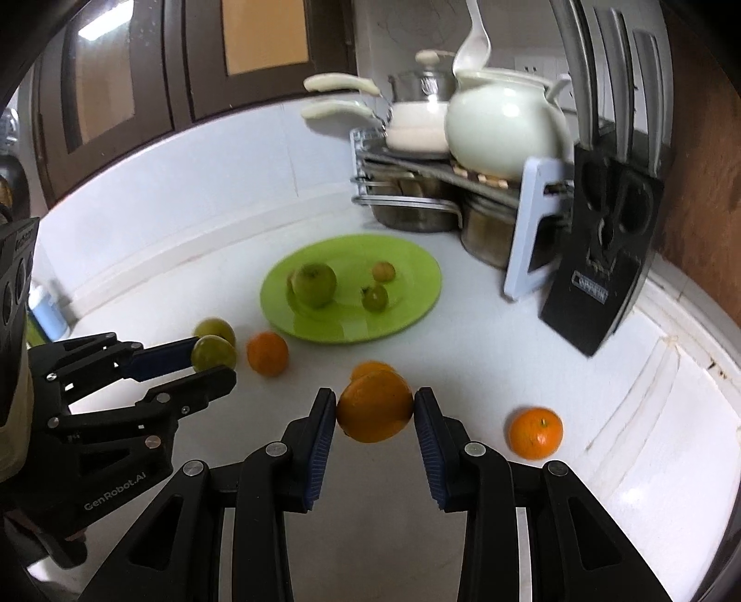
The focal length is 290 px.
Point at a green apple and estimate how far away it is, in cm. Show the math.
Pixel: (315, 281)
Edge pixels: (304, 265), (326, 304)
Size in the image = √((326 - 304)² + (304 - 265)²) = 45 px
Actual size ≈ 4.9 cm
Depth = focal length · actual size / size in the image = 290 · 4.9 / 45 = 31.6 cm
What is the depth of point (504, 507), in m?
0.052
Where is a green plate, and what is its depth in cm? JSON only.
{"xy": [343, 320], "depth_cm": 29.9}
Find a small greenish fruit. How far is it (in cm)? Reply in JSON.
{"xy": [217, 327], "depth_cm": 25.3}
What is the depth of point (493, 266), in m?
0.371
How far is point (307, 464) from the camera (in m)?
0.074
